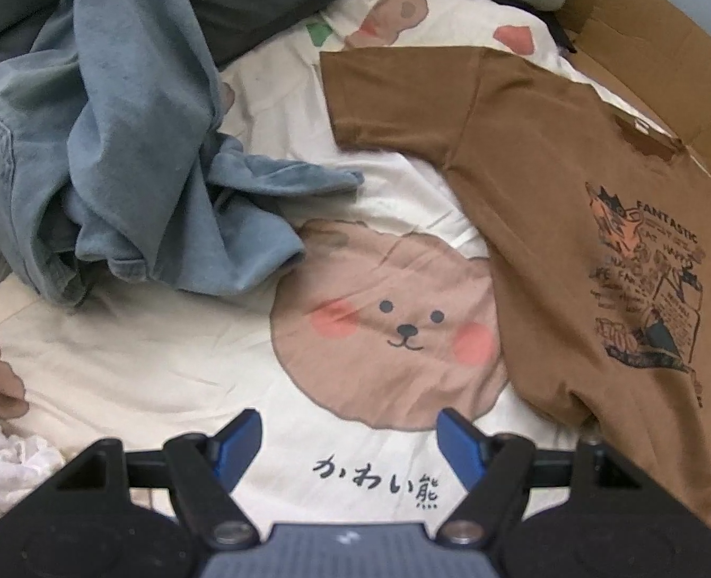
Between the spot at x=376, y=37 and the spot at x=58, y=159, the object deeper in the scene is the spot at x=376, y=37.
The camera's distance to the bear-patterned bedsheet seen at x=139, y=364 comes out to 28.3 cm.
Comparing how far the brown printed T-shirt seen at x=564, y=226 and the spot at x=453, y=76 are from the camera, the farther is the spot at x=453, y=76.
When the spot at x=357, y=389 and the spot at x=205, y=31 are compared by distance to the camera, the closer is the spot at x=357, y=389.
